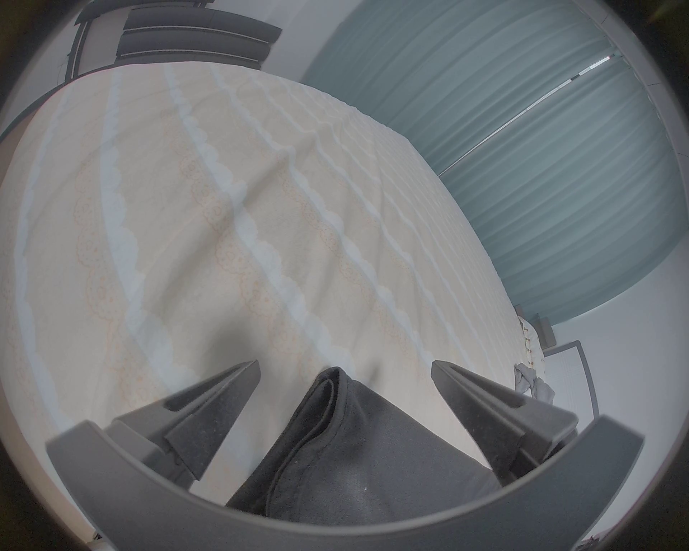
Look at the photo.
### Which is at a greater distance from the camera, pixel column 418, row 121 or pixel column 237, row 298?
pixel column 418, row 121

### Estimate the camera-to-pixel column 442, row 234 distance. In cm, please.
38.7

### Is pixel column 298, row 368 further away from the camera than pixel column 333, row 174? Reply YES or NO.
NO

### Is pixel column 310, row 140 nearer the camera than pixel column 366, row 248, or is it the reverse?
pixel column 366, row 248

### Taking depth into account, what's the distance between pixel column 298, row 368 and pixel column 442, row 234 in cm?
41.0

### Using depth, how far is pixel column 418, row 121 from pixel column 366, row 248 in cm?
163.4

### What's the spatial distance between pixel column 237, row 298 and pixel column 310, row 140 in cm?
23.0

